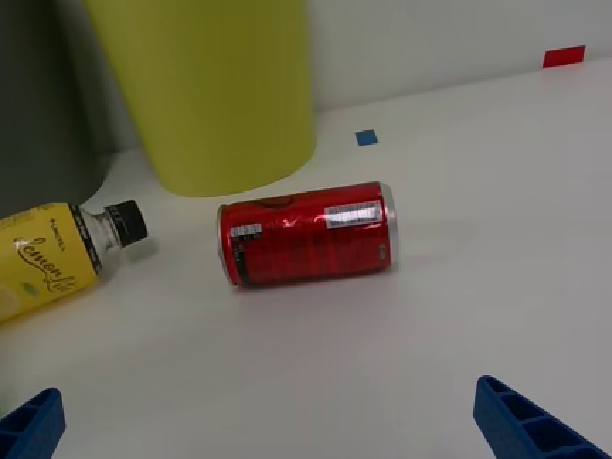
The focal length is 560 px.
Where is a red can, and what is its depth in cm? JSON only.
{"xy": [357, 228], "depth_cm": 32.0}
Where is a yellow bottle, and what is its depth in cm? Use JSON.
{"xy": [23, 262], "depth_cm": 35.3}
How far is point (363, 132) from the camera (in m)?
0.557
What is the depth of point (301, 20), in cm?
45.8
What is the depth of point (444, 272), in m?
0.334
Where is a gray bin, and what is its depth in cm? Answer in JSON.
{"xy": [9, 112], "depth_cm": 45.8}
